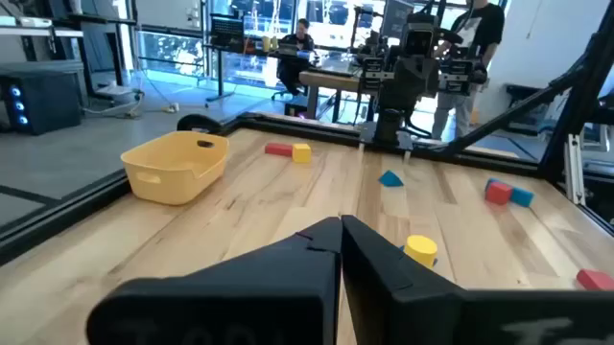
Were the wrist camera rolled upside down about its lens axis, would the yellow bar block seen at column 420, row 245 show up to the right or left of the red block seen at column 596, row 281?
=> Right.
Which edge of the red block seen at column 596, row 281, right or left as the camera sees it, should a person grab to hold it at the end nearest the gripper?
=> Left.
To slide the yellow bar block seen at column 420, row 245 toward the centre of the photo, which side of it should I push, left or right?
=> Right.
